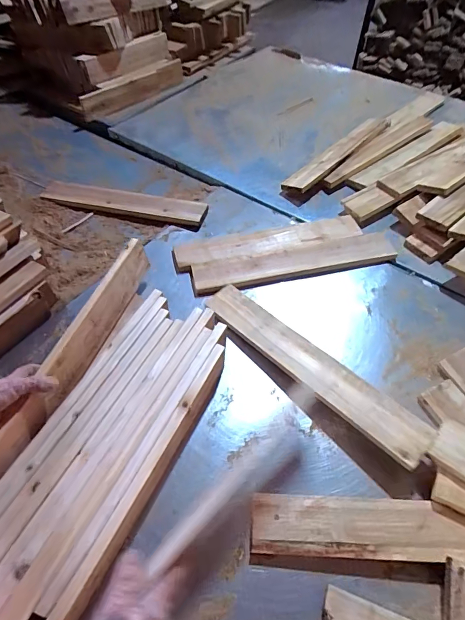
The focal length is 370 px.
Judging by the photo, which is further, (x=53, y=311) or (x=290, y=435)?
(x=53, y=311)

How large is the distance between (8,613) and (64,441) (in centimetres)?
20.1

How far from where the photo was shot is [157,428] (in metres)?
0.585

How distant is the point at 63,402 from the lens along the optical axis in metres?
0.605

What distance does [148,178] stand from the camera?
1147mm

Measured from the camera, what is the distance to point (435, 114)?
133.5cm

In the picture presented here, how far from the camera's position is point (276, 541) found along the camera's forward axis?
548mm

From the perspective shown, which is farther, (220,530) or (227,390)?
(227,390)

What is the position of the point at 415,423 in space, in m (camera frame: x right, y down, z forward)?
(0.299, 0.185, 0.612)

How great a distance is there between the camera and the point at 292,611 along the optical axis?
50.6 centimetres

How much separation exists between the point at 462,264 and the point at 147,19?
1455 millimetres

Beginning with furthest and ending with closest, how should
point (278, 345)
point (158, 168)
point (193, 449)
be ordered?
1. point (158, 168)
2. point (278, 345)
3. point (193, 449)

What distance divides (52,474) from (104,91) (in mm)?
1352

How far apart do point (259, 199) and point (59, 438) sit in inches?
30.61

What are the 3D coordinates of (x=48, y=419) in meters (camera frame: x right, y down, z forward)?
(-0.288, 0.171, 0.585)

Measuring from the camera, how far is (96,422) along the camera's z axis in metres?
0.584

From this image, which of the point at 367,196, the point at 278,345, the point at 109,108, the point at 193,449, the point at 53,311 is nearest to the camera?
the point at 193,449

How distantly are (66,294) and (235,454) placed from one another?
1.664 feet

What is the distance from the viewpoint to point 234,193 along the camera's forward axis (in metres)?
1.059

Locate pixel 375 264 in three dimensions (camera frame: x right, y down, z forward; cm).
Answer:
(33.9, -10.7, 88.7)

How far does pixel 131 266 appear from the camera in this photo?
76.4 cm

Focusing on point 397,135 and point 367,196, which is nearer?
point 367,196
